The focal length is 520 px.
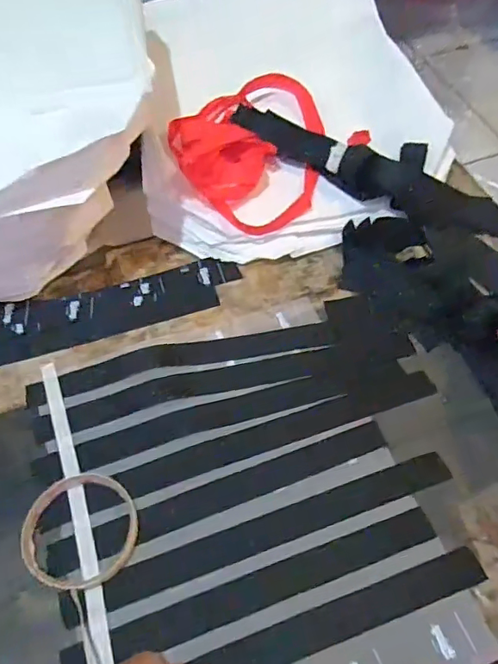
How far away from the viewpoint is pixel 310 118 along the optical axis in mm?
616

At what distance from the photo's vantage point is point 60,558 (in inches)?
15.15

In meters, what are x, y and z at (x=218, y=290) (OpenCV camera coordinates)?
(-0.031, -0.042, 0.528)

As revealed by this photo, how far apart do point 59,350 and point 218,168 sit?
238mm

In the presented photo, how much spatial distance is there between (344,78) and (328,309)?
0.32 m

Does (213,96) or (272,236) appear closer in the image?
(272,236)

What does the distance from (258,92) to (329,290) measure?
27.3 centimetres

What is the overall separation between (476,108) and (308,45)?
2.238 feet

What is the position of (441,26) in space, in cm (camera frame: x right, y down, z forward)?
(50.6, -80.2, 136.7)

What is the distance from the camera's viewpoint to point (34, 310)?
509 millimetres

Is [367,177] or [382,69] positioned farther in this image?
[382,69]

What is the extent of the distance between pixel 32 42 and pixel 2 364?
28.6cm

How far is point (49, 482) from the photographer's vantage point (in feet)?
1.38

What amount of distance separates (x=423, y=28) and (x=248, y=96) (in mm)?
1009

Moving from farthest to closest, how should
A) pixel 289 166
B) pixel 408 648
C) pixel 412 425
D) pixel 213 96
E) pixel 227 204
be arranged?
pixel 213 96, pixel 289 166, pixel 227 204, pixel 412 425, pixel 408 648

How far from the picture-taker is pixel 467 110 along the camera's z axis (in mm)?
1196

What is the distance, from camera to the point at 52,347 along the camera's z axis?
496 millimetres

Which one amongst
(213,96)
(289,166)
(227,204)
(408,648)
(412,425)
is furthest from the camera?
(213,96)

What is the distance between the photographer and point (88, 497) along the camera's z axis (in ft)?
1.36

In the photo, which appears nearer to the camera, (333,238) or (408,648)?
(408,648)

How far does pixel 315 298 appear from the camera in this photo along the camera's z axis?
0.52 meters

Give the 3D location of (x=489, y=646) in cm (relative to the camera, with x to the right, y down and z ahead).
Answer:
(16.2, 21.1, 35.0)

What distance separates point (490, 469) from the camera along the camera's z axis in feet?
1.39
